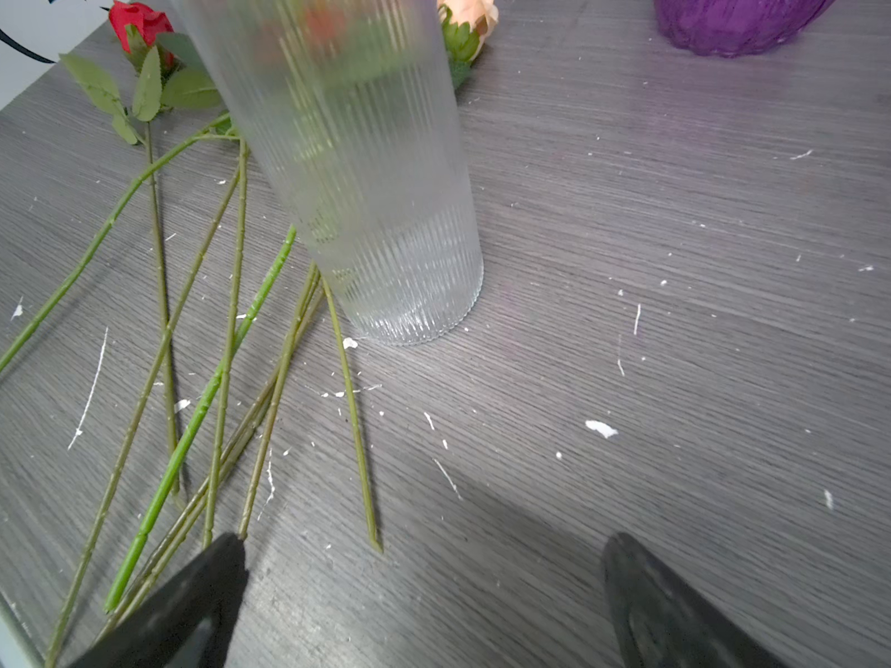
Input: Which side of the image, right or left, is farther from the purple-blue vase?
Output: left
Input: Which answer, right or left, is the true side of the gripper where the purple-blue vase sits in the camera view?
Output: right
